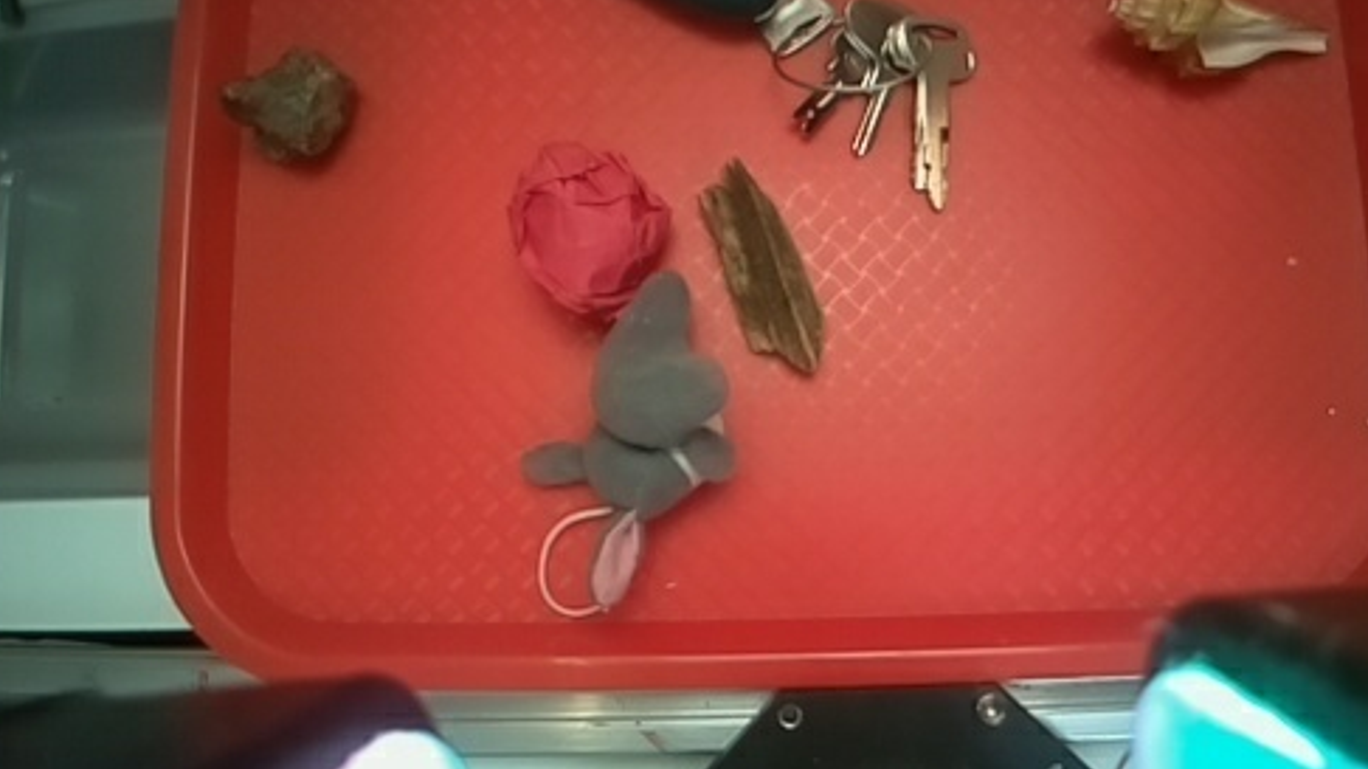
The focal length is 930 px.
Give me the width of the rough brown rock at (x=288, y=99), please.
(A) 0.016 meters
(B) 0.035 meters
(B) 0.035 meters
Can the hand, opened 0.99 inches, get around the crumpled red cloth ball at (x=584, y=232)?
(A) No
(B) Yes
(A) No
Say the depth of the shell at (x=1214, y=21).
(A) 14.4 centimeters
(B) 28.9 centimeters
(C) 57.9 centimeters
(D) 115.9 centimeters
(B) 28.9 centimeters
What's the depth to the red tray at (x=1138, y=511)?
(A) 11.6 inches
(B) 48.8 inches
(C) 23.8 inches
(A) 11.6 inches
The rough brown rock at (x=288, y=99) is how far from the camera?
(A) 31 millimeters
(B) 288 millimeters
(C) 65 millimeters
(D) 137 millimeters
(B) 288 millimeters
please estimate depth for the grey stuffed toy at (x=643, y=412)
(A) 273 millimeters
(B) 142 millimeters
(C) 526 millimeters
(A) 273 millimeters
